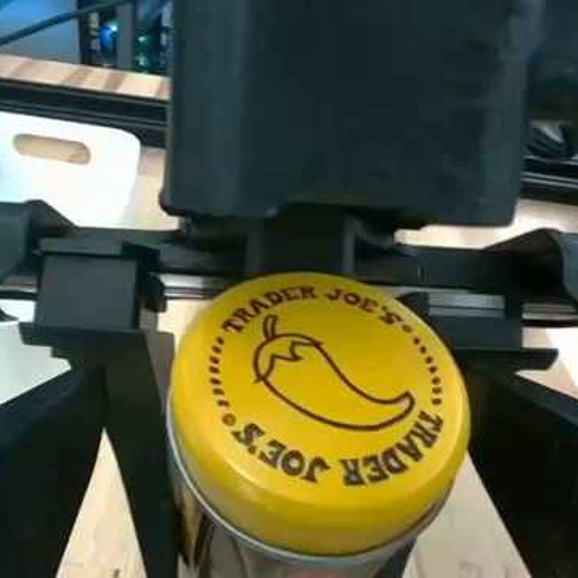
- camera-to-yellow lid at x=321, y=408 distance: 78 millimeters.
- side shift to align with the yellow lid at x=321, y=408: Right 2 millimeters.
